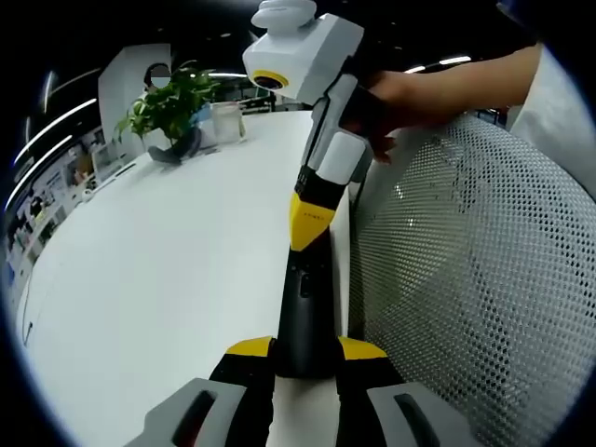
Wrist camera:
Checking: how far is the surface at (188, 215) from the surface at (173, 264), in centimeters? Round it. That's roughly 10 centimeters.
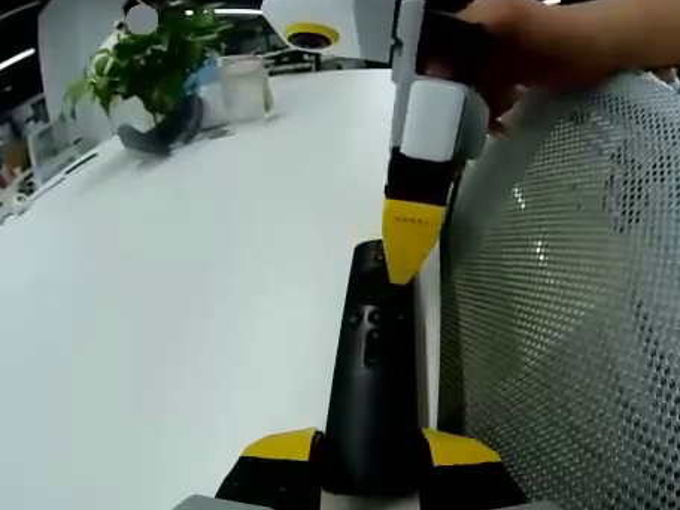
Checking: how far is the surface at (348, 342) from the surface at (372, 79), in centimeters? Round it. That's roughly 95 centimeters.
